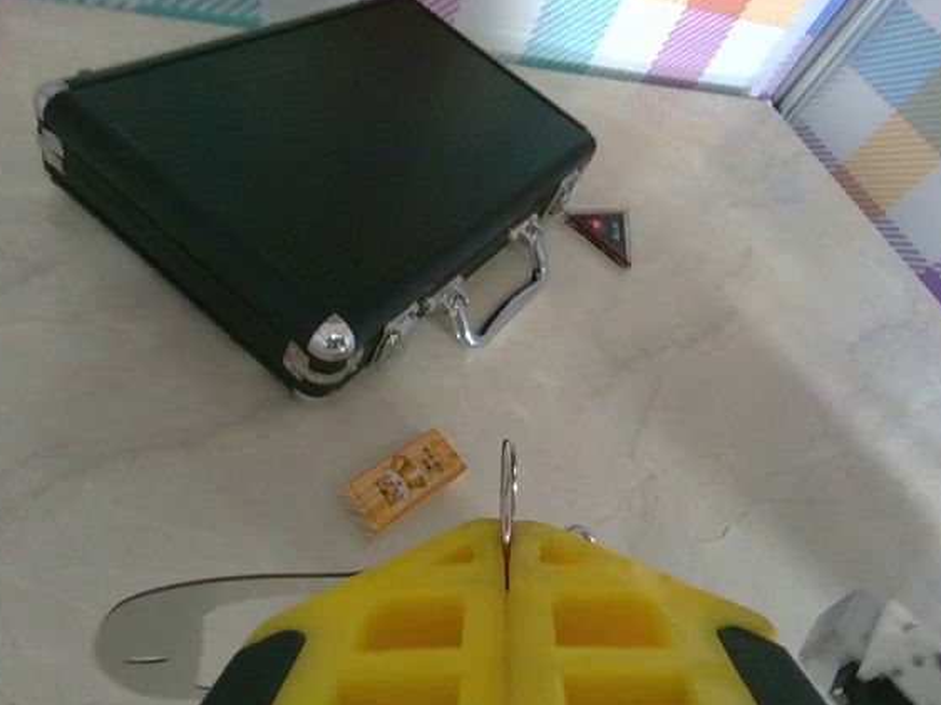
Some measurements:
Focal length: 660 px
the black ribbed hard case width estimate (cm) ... 24
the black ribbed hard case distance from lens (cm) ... 34
